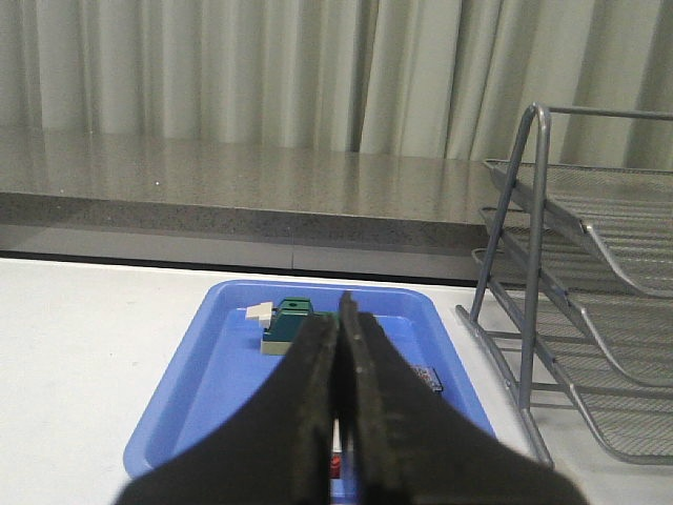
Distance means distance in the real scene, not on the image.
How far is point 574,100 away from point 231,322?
1.070 metres

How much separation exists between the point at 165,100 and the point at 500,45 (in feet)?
2.690

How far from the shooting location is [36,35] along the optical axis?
3.968 ft

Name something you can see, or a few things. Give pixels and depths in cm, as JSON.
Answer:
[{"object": "blue tray", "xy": [211, 368], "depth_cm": 49.7}, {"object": "green block", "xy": [289, 321], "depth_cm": 51.8}]

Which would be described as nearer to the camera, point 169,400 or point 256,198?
point 169,400

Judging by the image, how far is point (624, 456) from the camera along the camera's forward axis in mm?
357

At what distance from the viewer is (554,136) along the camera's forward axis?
1.320 m

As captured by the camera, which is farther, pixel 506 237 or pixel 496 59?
pixel 496 59

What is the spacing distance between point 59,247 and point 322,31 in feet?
2.686

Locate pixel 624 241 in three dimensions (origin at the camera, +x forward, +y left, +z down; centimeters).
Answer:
(51.2, -28.2, 1.2)

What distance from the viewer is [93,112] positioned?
4.251ft

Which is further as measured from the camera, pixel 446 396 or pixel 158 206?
pixel 158 206

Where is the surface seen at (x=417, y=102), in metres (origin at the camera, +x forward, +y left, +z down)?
(1.280, -0.200, -0.314)

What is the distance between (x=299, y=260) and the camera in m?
0.748

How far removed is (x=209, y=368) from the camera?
1.628 feet

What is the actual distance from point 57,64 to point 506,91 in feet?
3.586

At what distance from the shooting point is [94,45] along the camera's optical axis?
123.2cm

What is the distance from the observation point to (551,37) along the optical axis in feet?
4.145
